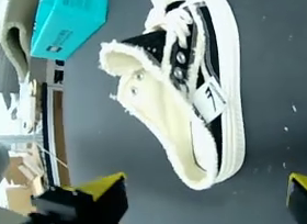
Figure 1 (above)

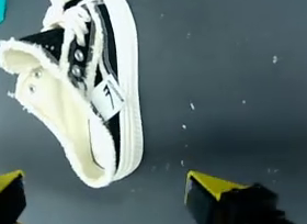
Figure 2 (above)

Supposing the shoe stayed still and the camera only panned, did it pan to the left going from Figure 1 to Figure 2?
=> no
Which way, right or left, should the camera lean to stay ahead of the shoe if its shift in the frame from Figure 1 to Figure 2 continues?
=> left
